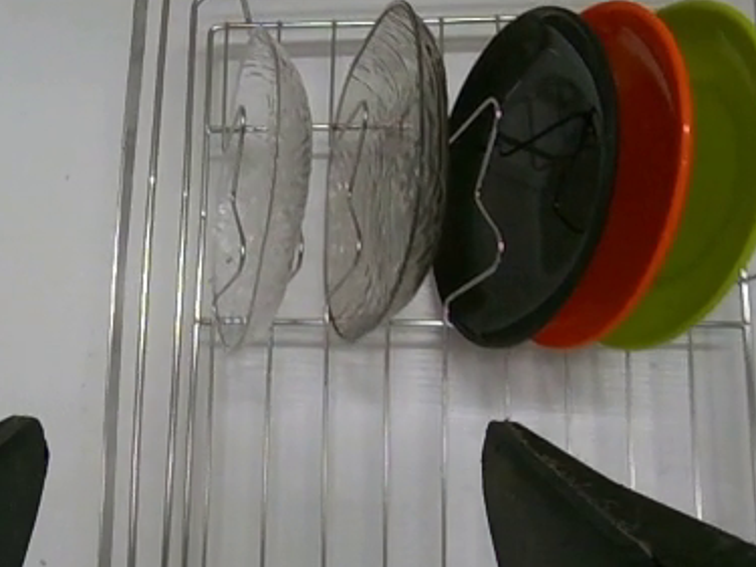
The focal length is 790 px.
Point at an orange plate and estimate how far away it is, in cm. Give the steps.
Location: (654, 97)
Endpoints: (601, 338), (649, 8)
Apparent span = sqrt((649 - 601)**2 + (338 - 8)**2) = 333 px
True span ~ 12.9 cm
Distance = focal length * true span / apparent span = 790 * 12.9 / 333 = 30.6 cm
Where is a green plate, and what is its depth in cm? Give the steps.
Location: (726, 49)
Endpoints: (680, 333), (732, 8)
Apparent span = sqrt((732 - 680)**2 + (333 - 8)**2) = 329 px
True span ~ 12.6 cm
Distance = focal length * true span / apparent span = 790 * 12.6 / 329 = 30.3 cm
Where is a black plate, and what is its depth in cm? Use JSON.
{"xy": [551, 174], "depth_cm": 31.9}
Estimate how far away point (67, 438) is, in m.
0.442
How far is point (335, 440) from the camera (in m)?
0.425
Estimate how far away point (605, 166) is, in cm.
28.6
